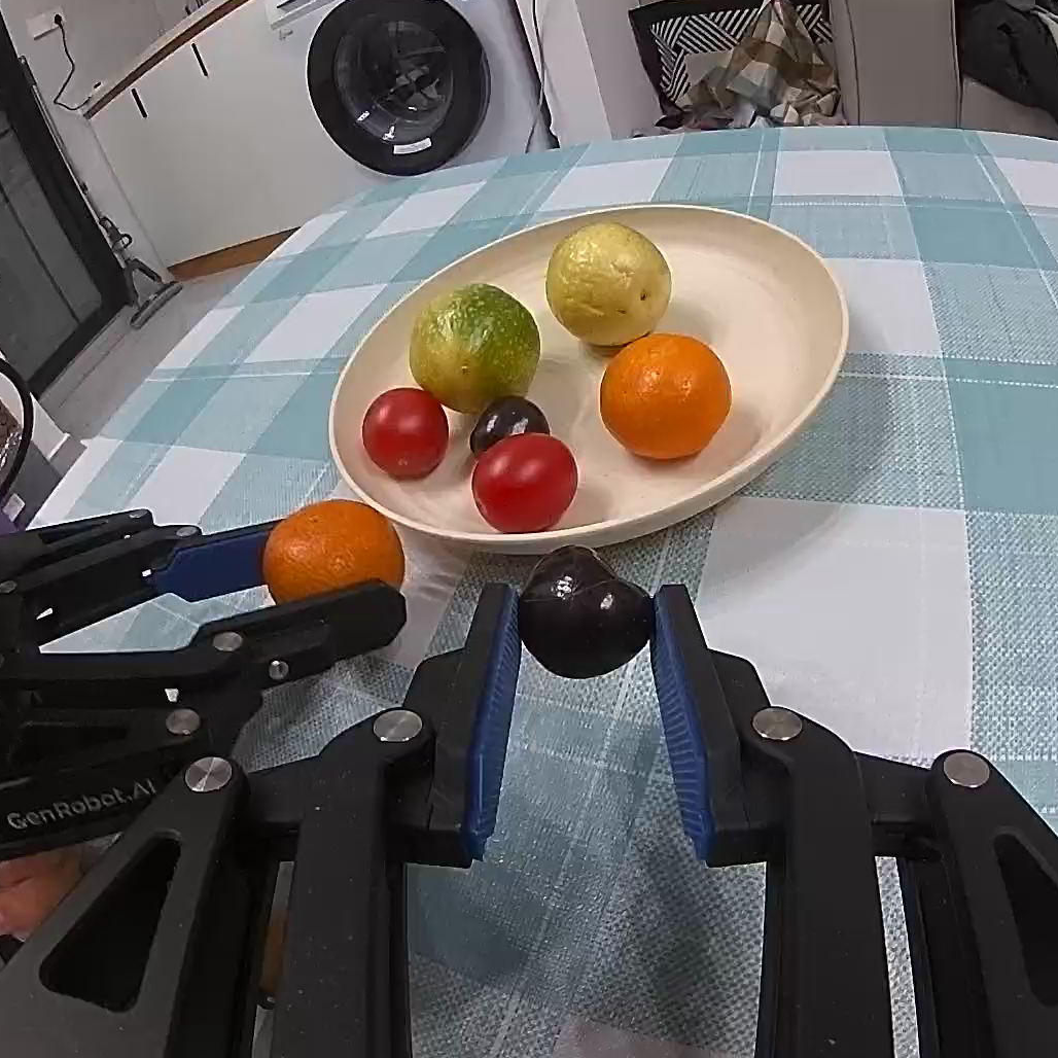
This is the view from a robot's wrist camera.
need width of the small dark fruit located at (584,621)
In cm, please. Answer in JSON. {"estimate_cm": 2.4}
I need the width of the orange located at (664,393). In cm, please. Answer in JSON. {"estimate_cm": 3.7}
